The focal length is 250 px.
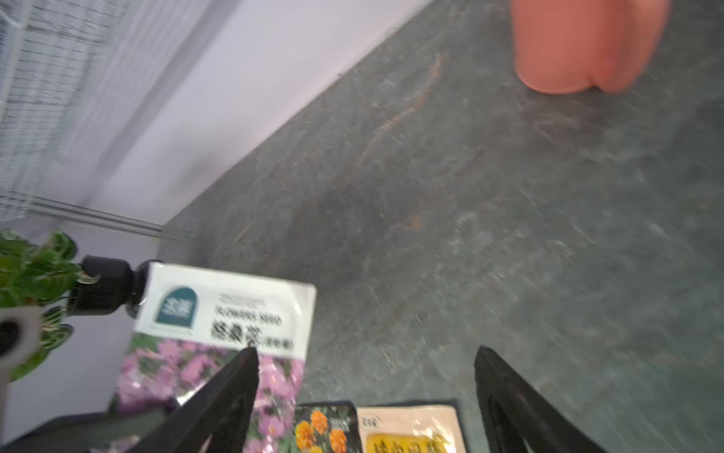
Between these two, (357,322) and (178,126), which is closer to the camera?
(357,322)

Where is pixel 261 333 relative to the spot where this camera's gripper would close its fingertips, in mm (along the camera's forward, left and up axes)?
(59, 63, -14)

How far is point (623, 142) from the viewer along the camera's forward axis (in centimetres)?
20.8

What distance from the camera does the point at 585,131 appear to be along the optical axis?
225 millimetres

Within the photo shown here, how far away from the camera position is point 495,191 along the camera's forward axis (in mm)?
254

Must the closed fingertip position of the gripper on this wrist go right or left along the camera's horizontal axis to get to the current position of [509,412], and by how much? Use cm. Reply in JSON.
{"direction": "right", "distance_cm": 3.9}

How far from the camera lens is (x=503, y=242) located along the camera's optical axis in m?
0.24

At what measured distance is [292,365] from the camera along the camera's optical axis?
0.501 feet

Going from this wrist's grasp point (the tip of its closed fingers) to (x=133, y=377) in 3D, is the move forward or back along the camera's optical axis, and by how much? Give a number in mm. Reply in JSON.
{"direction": "forward", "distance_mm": 54}

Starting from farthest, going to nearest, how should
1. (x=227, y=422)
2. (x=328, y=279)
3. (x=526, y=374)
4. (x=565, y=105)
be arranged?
(x=328, y=279) > (x=565, y=105) > (x=526, y=374) > (x=227, y=422)

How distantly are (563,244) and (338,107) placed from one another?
36.6 cm

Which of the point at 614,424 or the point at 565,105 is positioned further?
the point at 565,105

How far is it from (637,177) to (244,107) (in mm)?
554

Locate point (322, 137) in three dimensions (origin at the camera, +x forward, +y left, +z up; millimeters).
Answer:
(437, 69, 132)

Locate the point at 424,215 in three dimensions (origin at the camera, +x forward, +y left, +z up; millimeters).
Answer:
(291, -70, 5)

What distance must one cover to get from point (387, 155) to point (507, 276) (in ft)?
0.65

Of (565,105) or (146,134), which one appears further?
(146,134)

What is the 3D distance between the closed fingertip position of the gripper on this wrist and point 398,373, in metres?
0.20

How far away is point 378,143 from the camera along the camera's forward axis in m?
0.36

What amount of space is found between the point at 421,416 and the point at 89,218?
3.060 feet

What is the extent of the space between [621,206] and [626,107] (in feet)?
0.27

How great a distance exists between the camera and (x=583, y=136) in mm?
225

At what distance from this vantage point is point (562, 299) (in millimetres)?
203

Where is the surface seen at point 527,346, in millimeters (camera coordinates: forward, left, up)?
(208, -135, -96)

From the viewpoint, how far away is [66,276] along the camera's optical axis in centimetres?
32.4

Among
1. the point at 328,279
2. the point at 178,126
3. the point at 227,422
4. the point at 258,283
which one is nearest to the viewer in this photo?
the point at 227,422

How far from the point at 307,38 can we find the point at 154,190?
56.6 centimetres
